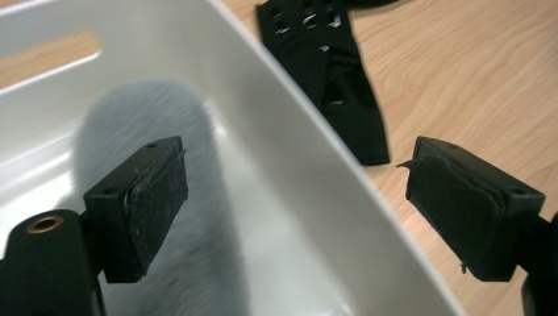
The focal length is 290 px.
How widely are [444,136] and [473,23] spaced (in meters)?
0.17

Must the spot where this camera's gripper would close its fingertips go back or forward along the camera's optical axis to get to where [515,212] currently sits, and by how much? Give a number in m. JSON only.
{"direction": "back", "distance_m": 0.049}

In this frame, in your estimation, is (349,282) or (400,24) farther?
(400,24)

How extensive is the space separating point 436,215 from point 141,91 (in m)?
0.22

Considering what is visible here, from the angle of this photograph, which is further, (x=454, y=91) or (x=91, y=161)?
(x=454, y=91)

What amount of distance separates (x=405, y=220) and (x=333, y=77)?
0.14m

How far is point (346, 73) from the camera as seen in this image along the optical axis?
0.26 metres

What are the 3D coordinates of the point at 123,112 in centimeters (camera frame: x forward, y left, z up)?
(22.0, 12.1, 3.5)

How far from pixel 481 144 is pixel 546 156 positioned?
7.5 centimetres

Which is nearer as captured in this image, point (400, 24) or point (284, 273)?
point (284, 273)

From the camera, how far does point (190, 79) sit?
0.784 feet

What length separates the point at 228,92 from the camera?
0.23 metres

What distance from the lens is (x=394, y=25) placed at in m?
0.32

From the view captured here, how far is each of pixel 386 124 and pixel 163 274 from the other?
22.1 centimetres

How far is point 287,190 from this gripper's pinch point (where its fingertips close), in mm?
112

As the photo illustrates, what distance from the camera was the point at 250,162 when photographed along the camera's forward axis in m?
0.23

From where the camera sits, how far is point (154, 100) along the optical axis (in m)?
0.23

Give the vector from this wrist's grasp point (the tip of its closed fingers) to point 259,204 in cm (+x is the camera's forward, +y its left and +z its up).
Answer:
(10.8, 2.5, -3.4)

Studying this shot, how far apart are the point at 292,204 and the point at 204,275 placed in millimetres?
80

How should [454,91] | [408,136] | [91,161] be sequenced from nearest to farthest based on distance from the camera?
[91,161], [408,136], [454,91]

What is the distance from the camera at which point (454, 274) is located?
22.7 cm

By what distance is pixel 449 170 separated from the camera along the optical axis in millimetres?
79

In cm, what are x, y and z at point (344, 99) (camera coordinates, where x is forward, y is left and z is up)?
(24.6, -5.6, 5.1)

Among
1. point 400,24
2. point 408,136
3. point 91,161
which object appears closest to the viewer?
point 91,161

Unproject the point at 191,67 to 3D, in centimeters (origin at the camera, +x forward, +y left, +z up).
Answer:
(23.5, 7.2, 7.5)

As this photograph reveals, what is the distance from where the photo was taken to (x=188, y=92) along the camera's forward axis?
0.781ft

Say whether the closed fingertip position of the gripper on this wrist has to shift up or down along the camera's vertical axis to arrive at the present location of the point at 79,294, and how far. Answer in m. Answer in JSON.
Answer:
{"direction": "down", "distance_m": 0.020}
